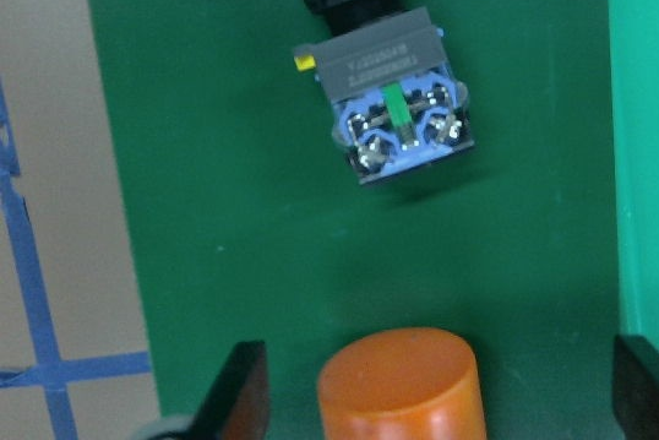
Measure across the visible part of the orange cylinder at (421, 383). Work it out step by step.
Real size ≈ 4.5 cm
Endpoints: (317, 383), (479, 383)
Size in the image = 479 − 317 = 162 px
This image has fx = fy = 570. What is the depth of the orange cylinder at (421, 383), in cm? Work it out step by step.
Depth = focal length × real size ÷ size in the image = 570 × 4.5 ÷ 162 = 15.8 cm
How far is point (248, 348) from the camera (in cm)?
14.0
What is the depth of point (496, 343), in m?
0.180
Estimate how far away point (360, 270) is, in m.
0.174
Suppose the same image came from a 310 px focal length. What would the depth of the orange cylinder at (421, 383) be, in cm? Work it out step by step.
Depth = focal length × real size ÷ size in the image = 310 × 4.5 ÷ 162 = 8.6 cm
